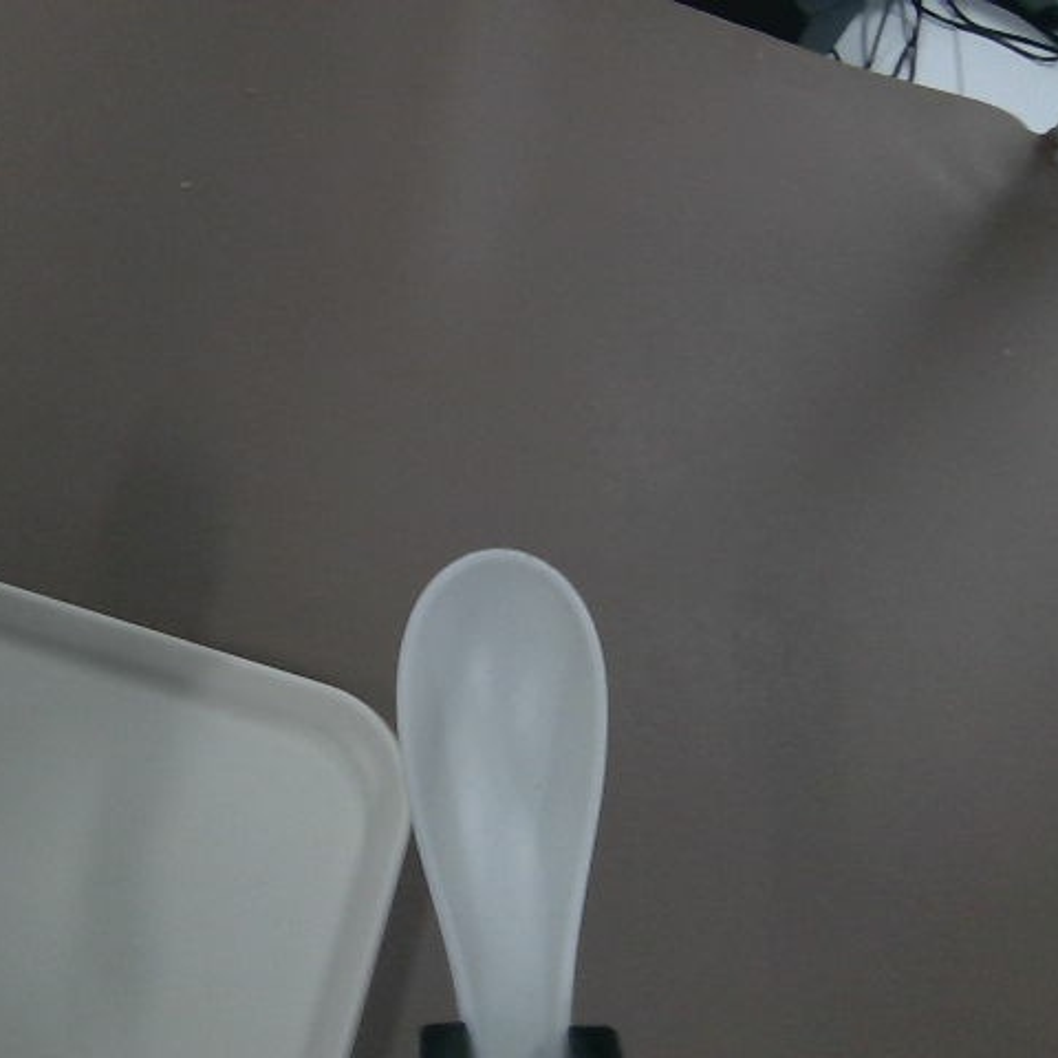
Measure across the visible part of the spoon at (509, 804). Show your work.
Physical size ~ 3.8 cm
Opposite edges: (410, 808), (599, 801)
Apparent size = sqrt((599 - 410)**2 + (808 - 801)**2) = 189 px
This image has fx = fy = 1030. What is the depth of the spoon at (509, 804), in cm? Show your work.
Depth = focal length * physical size / apparent size = 1030 * 3.8 / 189 = 20.7 cm
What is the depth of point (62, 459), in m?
0.320
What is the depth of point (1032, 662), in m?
0.380
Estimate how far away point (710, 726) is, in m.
0.336
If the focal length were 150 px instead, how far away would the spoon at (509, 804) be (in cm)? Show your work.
Depth = focal length * physical size / apparent size = 150 * 3.8 / 189 = 3.0 cm
